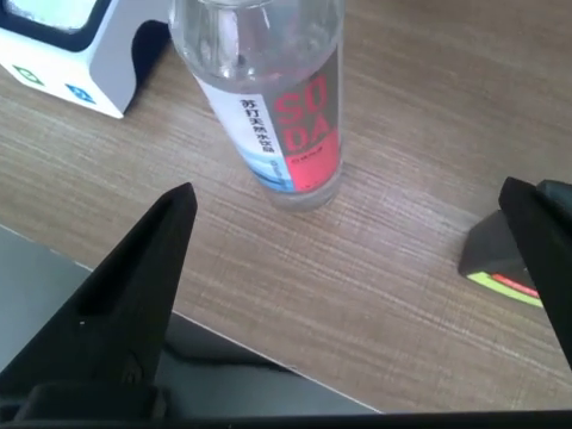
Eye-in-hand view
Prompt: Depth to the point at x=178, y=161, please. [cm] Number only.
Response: 28.6

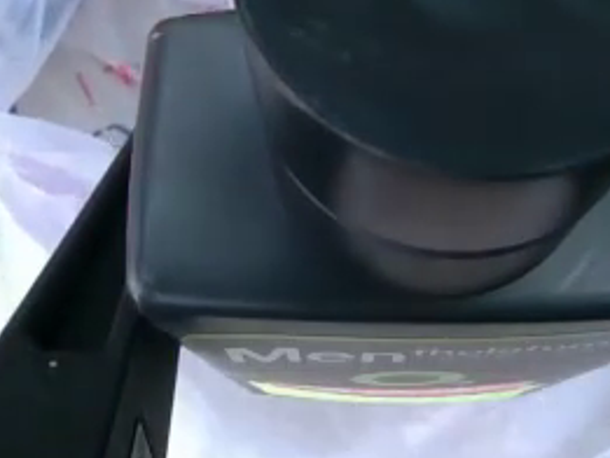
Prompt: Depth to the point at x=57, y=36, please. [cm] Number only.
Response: 24.7

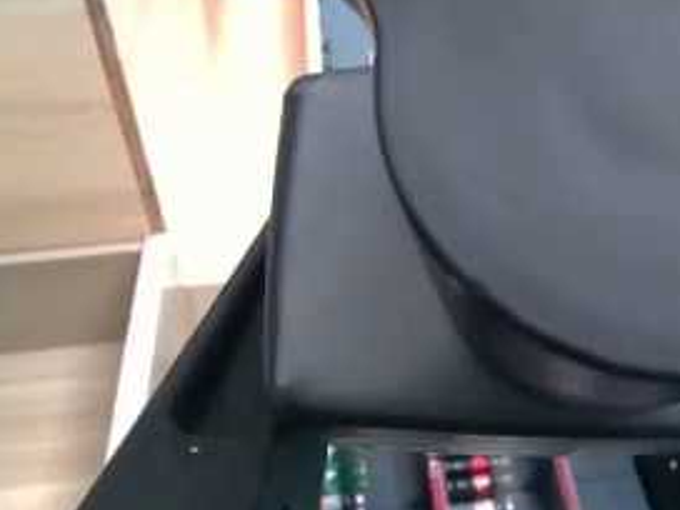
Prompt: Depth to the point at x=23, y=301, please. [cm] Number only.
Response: 99.5

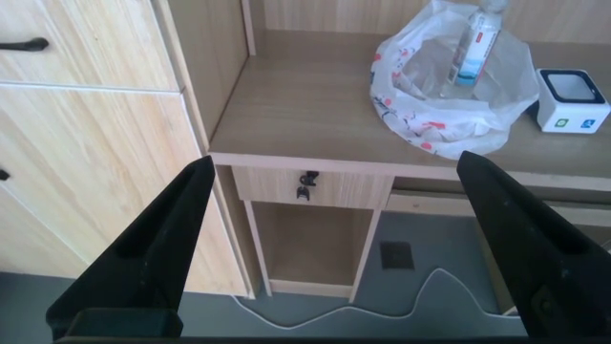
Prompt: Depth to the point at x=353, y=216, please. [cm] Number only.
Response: 102.5

